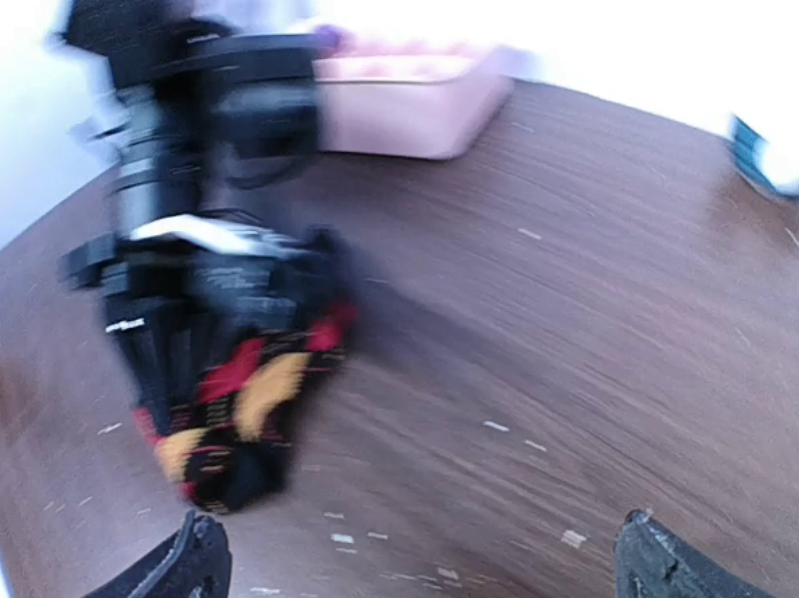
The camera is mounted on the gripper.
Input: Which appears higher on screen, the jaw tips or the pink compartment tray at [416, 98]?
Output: the pink compartment tray at [416, 98]
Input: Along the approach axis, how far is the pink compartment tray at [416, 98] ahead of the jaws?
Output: 326 mm
